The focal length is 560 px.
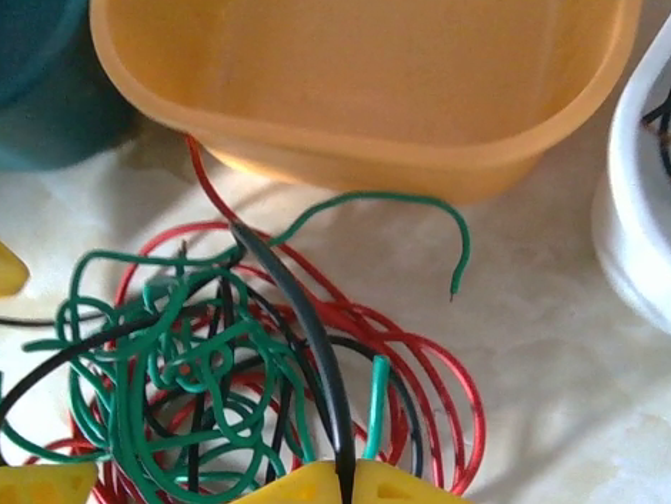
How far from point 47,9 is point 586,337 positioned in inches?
10.71

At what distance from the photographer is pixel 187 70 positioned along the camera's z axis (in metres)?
0.226

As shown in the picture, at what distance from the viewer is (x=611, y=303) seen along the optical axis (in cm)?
19.5

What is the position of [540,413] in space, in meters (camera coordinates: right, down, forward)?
(0.070, 0.055, 0.188)

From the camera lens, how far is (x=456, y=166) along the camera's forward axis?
150mm

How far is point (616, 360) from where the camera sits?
0.189m

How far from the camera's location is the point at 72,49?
180 mm

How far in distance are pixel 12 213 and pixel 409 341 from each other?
0.177 meters

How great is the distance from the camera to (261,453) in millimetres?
182

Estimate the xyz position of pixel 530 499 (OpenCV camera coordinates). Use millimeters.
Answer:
(65, 82, 181)

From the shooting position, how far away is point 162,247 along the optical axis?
0.742 feet

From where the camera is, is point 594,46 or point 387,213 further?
point 387,213

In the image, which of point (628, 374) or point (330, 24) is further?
point (330, 24)

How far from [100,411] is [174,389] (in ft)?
0.090

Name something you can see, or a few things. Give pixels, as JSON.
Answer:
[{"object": "green strand", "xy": [376, 399]}, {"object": "black wire", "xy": [304, 307]}]

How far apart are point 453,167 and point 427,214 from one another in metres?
0.064

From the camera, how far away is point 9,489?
0.456 feet
